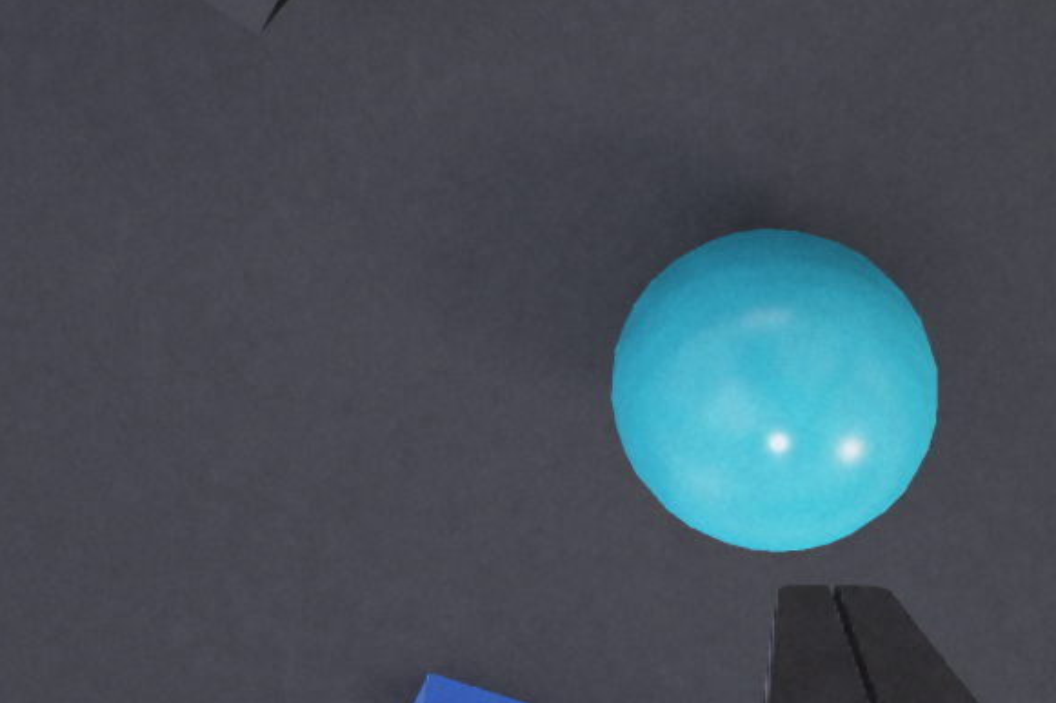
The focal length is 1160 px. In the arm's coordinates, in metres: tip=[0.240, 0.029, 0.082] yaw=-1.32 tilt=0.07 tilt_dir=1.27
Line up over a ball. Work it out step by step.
Ball: pixel (775, 389)
Going straight down, the gripper lands at: (804, 455)
Gap right in the image ≈ -0.004 m
Gap up in the image ≈ 0.006 m
Image right, in the arm's axes = (cos(yaw), sin(yaw)) = (cos(-1.32), sin(-1.32)) = (0.248, -0.969)
Image up, in the arm's axes = (-sin(yaw), cos(yaw)) = (0.969, 0.248)
Move = gap right × image right + gap up × image up = -0.004 × (0.248, -0.969) + 0.006 × (0.969, 0.248) = (0.005, 0.005) m
New position = tip + move = (0.240, 0.029) + (0.005, 0.005) = (0.245, 0.034) m
Distance to move = √(0.005² + 0.005²) = 0.007 m
Lined up to begin with (within 0.02 m)? 0.007 < 0.02, so yes
